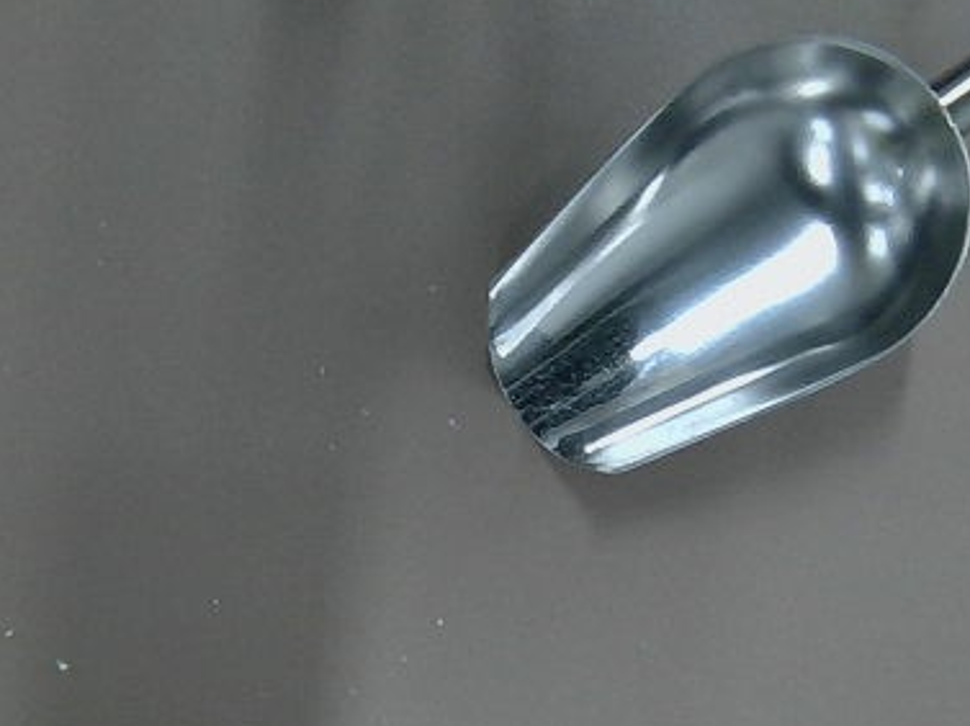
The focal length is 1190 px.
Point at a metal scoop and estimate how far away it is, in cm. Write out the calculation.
Location: (773, 232)
Edges: (772, 46), (958, 263)
Size in pixels = √((958 - 772)² + (263 - 46)²) = 286 px
True size ≈ 8.2 cm
Depth = focal length · true size / size in pixels = 1190 · 8.2 / 286 = 34.1 cm
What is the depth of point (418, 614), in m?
0.373
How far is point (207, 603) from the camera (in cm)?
37.2
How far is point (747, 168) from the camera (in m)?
0.353
